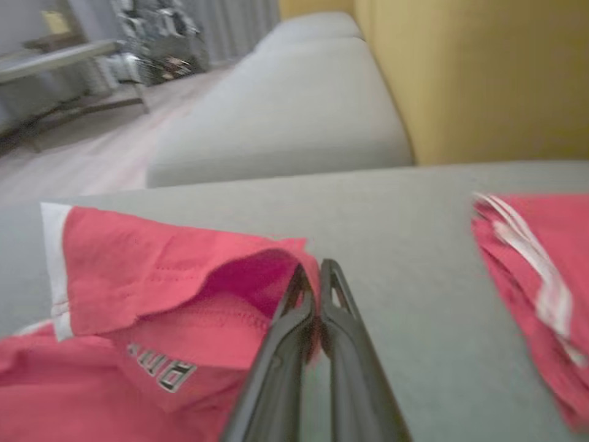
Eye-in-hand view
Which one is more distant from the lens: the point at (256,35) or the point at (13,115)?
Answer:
the point at (256,35)
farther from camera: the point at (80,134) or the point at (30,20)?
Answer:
the point at (30,20)
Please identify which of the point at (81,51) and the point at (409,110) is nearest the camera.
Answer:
the point at (409,110)
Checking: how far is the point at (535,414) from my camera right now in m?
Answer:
~0.15 metres
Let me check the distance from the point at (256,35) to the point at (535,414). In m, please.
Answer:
~3.95 metres
